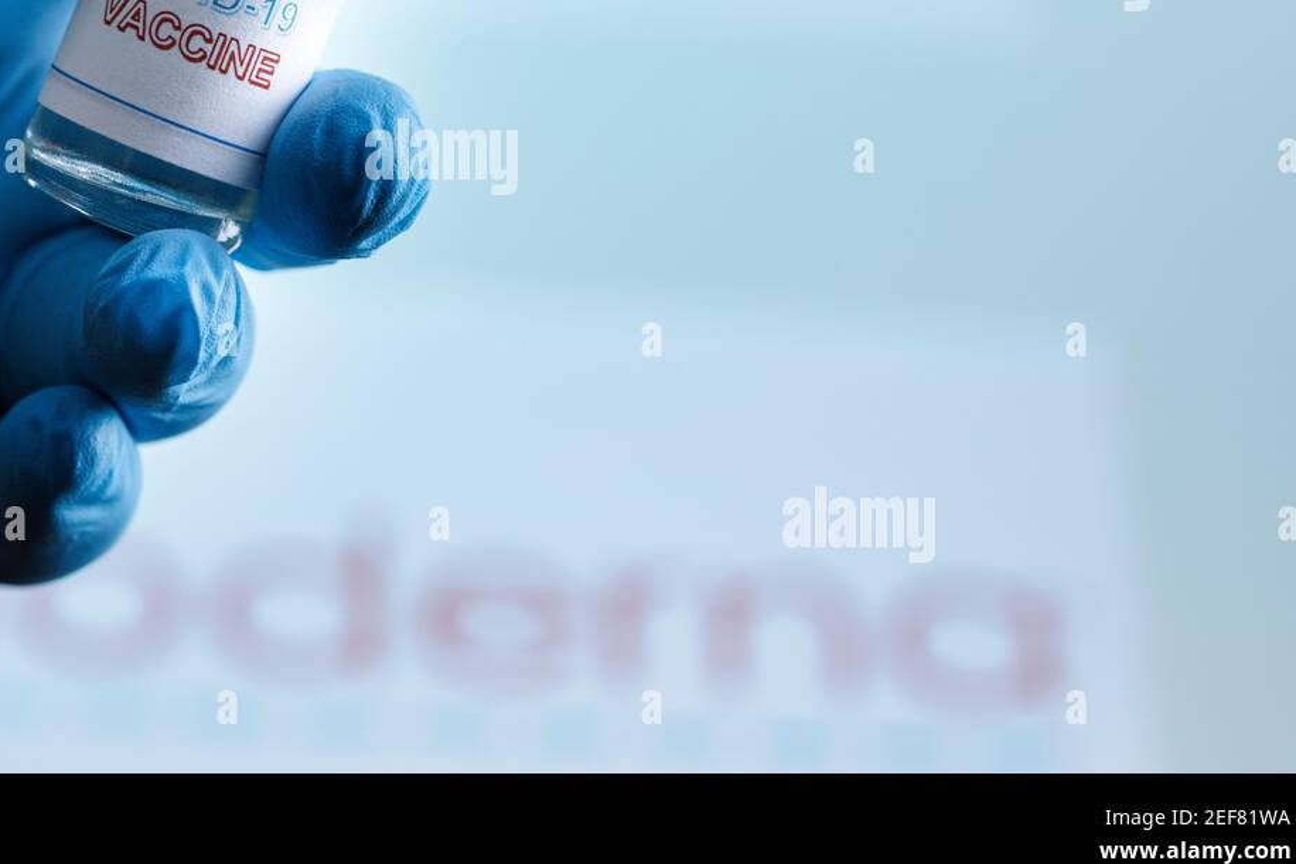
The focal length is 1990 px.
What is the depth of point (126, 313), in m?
0.220
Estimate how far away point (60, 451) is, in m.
0.244
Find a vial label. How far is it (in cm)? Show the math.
Location: (190, 47)
Endpoints: (65, 36), (319, 57)
Apparent size = √((319 - 65)² + (57 - 36)²) = 255 px
Real size ≈ 2.7 cm
Distance = focal length · real size / apparent size = 1990 · 2.7 / 255 = 21.1 cm
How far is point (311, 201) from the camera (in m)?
0.223
